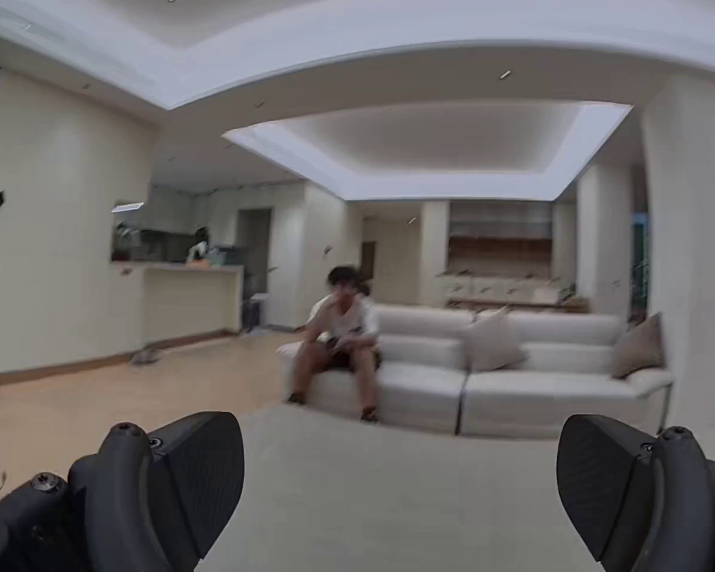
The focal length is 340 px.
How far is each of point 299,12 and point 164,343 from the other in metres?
3.58

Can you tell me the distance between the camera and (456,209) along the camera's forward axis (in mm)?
5747

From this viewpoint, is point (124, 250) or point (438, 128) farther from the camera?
point (438, 128)

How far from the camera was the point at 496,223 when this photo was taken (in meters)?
5.43

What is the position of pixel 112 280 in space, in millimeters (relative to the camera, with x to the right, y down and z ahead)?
(-2330, -6, 2704)

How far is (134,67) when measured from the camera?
2.05 metres

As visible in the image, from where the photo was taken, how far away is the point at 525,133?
10.777 ft

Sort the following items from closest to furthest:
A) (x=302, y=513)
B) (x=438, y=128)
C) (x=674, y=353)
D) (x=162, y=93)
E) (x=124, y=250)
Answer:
1. (x=302, y=513)
2. (x=674, y=353)
3. (x=162, y=93)
4. (x=124, y=250)
5. (x=438, y=128)

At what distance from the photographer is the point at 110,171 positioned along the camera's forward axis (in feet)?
8.27

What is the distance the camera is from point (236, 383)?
284.4 centimetres

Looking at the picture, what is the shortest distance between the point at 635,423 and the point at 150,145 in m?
4.65

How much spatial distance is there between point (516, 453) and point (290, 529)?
0.73 metres

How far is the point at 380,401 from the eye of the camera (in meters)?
2.15

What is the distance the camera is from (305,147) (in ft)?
14.76

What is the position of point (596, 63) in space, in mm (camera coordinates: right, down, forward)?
(1409, -1340, 1383)

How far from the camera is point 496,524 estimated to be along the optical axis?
2.000 feet

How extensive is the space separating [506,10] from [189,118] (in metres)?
2.82

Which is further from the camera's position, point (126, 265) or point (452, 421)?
point (126, 265)

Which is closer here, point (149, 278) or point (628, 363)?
point (628, 363)

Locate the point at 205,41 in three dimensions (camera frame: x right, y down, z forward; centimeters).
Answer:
(-124.2, -182.5, 199.9)

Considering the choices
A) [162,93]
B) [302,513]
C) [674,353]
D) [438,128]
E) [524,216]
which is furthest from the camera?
[524,216]

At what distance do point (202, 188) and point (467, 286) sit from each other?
521.2cm

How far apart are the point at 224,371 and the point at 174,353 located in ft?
2.77
